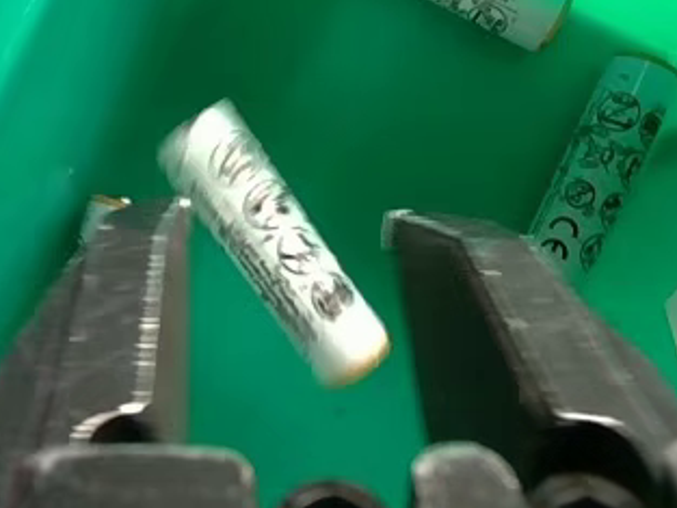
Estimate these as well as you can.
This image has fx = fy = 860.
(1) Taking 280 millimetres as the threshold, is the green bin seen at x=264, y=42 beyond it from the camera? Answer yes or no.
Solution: no
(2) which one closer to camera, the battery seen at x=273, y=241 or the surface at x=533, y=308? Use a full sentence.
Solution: Between the surface at x=533, y=308 and the battery seen at x=273, y=241, the nearer to the camera turns out to be the surface at x=533, y=308.
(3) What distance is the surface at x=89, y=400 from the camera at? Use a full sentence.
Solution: The camera depth at the surface at x=89, y=400 is 62 millimetres.
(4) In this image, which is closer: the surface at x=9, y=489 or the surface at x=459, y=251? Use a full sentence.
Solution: Depth-wise, of the surface at x=9, y=489 and the surface at x=459, y=251, the nearer is the surface at x=9, y=489.
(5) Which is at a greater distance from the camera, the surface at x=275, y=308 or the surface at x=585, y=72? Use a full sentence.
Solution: Between the surface at x=275, y=308 and the surface at x=585, y=72, the more distant from the lens is the surface at x=585, y=72.
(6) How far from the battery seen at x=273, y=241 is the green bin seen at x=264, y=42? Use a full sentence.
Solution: Between the green bin seen at x=264, y=42 and the battery seen at x=273, y=241, the distance is 69 millimetres.
